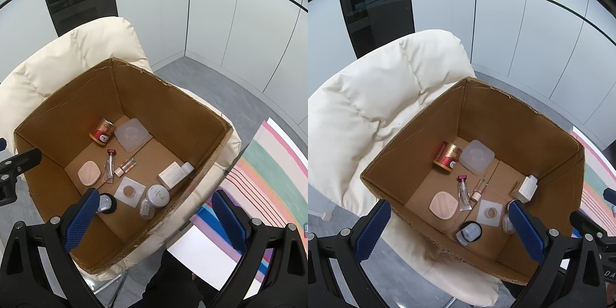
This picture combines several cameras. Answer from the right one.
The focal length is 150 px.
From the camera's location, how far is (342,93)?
0.633ft

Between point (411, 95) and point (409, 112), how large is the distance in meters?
0.047

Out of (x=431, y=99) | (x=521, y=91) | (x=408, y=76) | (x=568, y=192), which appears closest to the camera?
(x=568, y=192)

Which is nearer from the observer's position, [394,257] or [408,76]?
[408,76]

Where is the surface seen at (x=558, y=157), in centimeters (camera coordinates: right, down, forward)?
(23.6, 0.7, 30.2)

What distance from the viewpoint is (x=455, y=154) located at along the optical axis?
1.235 ft

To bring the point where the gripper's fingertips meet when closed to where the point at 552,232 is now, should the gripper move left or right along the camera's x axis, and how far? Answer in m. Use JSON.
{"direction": "right", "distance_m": 0.065}

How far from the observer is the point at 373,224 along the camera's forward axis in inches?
2.77

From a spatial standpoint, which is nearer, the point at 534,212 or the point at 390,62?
the point at 390,62

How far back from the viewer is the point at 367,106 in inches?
9.67

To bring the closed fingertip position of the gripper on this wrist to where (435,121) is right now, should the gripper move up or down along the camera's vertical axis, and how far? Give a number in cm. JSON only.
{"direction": "up", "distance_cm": 10.5}

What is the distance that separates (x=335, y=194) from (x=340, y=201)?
1.8 centimetres

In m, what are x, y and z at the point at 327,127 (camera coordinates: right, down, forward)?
(-0.234, -0.051, 0.172)

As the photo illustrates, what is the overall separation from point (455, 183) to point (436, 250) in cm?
18.7

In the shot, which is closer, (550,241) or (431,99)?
(550,241)

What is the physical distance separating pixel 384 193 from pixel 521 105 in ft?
1.001

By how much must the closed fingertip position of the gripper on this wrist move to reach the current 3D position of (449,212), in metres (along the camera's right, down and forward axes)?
(-0.020, 0.103, 0.214)

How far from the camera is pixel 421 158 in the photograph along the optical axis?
30.7cm

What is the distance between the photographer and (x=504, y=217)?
1.164 feet

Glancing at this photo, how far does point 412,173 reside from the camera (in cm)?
29.8

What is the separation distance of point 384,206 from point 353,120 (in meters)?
0.231

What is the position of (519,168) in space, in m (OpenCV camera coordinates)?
(0.174, 0.043, 0.421)

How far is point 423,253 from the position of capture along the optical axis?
21.8cm

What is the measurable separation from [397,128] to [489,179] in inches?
11.21

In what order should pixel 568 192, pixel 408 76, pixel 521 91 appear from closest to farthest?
pixel 568 192
pixel 408 76
pixel 521 91

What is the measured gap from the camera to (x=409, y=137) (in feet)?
0.741

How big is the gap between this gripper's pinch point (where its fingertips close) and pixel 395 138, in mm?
123
